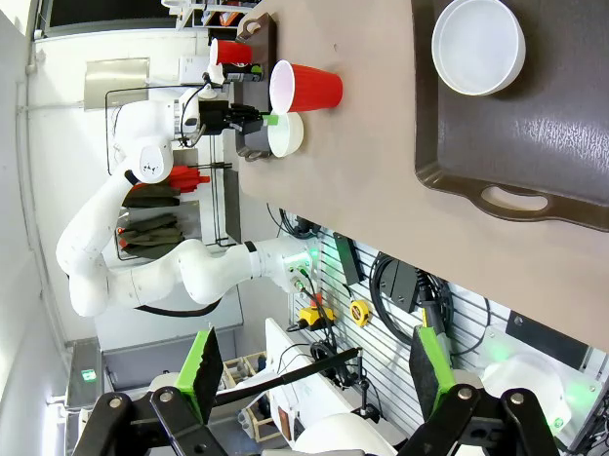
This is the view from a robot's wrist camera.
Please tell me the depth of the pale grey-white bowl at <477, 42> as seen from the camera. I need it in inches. 13.2 inches
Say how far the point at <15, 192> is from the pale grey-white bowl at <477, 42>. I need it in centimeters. 414.0 centimeters
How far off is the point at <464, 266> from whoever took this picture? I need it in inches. 16.8 inches
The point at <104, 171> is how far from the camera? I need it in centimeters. 362.3 centimeters
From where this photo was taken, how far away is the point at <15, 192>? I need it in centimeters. 286.0 centimeters
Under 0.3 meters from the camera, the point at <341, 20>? Nope
